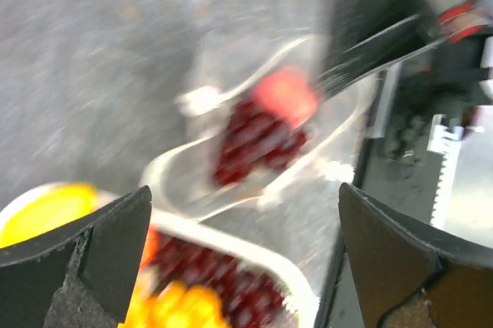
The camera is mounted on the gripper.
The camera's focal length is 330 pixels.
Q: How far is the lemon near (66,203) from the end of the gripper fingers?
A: I estimate 24.5 cm.
